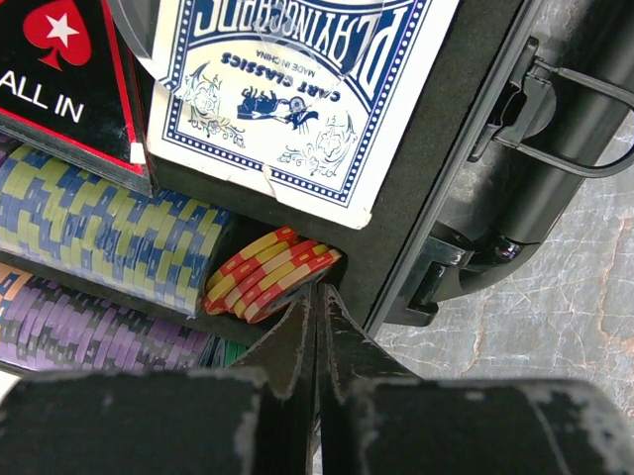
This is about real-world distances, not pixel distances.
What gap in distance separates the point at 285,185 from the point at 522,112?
65 millimetres

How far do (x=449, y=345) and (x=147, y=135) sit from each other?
0.545ft

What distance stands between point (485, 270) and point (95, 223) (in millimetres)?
130

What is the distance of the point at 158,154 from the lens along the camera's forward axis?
12.1 cm

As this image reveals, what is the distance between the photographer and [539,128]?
136 mm

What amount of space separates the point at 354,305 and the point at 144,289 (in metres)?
0.066

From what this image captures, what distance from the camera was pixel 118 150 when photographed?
11.9cm

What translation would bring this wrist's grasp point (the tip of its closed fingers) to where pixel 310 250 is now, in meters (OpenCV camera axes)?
(-0.002, -0.015, -0.017)

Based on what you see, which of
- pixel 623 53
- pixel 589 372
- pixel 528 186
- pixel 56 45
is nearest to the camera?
pixel 56 45

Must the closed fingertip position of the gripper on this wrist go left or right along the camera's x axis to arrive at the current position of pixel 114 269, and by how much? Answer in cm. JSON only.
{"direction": "left", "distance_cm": 6.0}

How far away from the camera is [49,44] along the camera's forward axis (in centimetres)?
10.6

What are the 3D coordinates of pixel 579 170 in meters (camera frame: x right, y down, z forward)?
(0.086, -0.022, 0.138)

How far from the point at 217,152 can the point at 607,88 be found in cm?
11.7

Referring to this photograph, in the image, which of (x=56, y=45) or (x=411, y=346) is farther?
(x=411, y=346)

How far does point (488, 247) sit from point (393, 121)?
75 millimetres

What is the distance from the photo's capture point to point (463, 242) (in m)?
0.138

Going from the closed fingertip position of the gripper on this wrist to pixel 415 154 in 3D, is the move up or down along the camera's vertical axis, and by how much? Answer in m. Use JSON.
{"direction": "up", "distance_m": 0.042}

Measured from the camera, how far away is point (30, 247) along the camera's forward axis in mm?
128

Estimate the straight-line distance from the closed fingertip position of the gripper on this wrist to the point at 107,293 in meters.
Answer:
0.075

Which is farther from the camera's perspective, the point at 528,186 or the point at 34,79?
the point at 528,186

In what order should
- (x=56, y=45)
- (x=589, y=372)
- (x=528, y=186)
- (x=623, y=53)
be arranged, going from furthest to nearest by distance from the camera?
1. (x=589, y=372)
2. (x=528, y=186)
3. (x=623, y=53)
4. (x=56, y=45)

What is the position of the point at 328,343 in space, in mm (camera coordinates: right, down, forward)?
(2, 22, 90)

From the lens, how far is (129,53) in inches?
4.28

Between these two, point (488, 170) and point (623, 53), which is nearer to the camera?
point (623, 53)

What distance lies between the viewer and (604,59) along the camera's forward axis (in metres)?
0.129

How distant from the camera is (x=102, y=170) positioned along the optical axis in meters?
0.122

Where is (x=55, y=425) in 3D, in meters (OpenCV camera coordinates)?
(-0.019, 0.014, 0.031)
